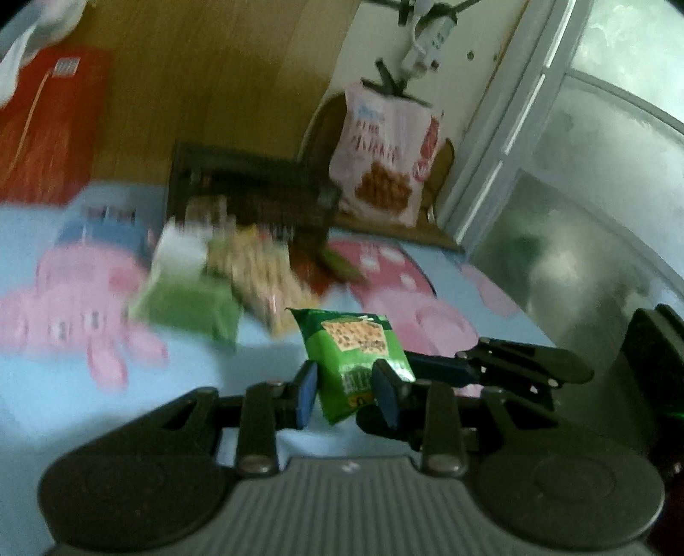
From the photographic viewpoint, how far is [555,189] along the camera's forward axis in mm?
542

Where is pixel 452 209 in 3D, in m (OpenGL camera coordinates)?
(0.260, 0.212, -0.763)

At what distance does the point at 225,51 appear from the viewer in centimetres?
33.9

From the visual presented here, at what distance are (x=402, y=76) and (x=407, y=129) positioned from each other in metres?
0.126

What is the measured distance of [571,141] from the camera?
493 millimetres

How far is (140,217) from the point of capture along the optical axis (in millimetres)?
304

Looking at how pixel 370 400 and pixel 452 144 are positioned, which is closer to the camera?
pixel 370 400

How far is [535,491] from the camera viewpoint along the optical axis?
4.4cm

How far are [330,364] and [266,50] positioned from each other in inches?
18.57

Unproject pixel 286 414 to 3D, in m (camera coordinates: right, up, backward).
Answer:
(-0.020, -0.037, -0.091)

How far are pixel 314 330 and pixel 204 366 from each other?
95mm

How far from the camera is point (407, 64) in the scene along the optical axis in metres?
0.472

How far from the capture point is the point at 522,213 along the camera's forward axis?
614 millimetres

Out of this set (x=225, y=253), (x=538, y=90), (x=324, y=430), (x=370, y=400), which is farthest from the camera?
(x=538, y=90)

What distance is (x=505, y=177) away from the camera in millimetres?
633

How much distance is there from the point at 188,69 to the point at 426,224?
568 mm

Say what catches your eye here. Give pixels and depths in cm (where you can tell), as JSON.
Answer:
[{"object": "blue cartoon-pig bedsheet", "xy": [63, 407]}, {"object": "green cracker packet", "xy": [354, 354], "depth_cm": 15.4}, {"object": "large pink snack bag", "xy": [384, 158], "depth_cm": 50.5}]

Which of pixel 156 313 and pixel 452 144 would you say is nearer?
pixel 156 313
